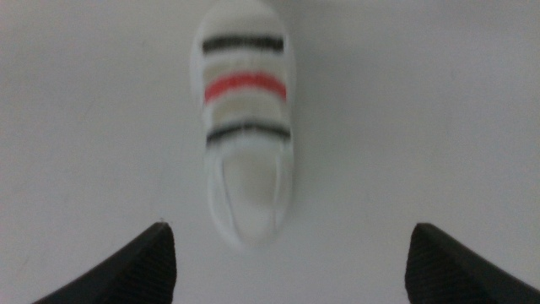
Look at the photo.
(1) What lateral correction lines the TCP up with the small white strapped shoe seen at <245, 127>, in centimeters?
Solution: left: 1.7
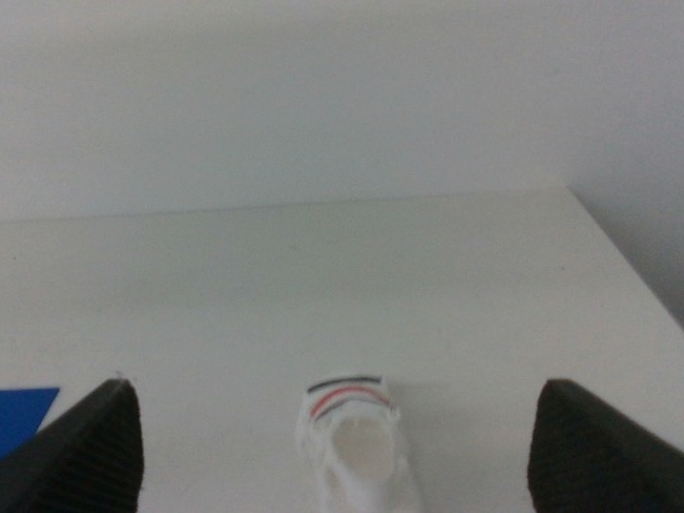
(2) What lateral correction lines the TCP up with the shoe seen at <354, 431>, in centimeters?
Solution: right: 1.9
